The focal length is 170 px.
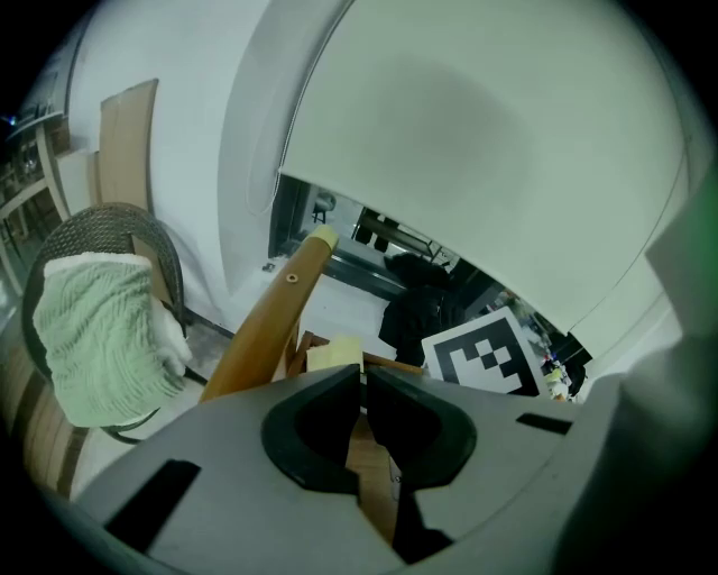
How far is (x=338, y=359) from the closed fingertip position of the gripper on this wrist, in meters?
0.09

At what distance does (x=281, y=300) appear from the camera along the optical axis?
0.09 m

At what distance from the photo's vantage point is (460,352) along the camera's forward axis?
95mm

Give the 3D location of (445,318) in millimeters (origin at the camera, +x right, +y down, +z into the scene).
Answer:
(342, 137, 649)

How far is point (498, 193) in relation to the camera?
14.34 inches

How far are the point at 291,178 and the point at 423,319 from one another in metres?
0.69

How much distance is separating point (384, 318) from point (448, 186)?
49.7cm

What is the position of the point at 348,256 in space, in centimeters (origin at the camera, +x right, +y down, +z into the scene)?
(-7.0, -14.0, 82.5)

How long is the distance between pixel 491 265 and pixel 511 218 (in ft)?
0.56

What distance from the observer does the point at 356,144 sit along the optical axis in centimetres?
35.4

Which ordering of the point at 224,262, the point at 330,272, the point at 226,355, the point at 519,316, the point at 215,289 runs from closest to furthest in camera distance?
the point at 226,355, the point at 224,262, the point at 215,289, the point at 330,272, the point at 519,316

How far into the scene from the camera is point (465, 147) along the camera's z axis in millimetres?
316

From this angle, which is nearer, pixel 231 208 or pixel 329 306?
pixel 231 208

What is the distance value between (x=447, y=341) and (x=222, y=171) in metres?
0.45

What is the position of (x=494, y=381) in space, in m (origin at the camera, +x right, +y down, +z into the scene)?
(0.077, 0.056, 0.076)

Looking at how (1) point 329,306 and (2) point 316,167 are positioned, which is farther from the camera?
(1) point 329,306

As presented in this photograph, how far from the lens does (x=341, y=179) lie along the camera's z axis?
413mm

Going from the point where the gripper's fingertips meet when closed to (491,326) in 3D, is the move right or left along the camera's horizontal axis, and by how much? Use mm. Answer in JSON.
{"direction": "right", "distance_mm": 76}

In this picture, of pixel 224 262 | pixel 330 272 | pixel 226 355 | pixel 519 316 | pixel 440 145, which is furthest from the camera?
pixel 519 316

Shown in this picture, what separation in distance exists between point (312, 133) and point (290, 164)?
10.8cm

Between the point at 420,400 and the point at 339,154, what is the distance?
1.656ft

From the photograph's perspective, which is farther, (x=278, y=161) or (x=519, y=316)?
(x=519, y=316)

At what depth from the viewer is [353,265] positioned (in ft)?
2.58

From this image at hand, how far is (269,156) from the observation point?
0.35m

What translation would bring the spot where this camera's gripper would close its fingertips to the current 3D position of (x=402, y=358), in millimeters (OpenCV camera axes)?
(133, 209, 457)

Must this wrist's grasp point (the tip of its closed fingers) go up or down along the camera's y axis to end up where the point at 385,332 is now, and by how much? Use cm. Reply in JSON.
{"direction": "down", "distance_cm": 12.6}

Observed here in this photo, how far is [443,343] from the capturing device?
0.10 m
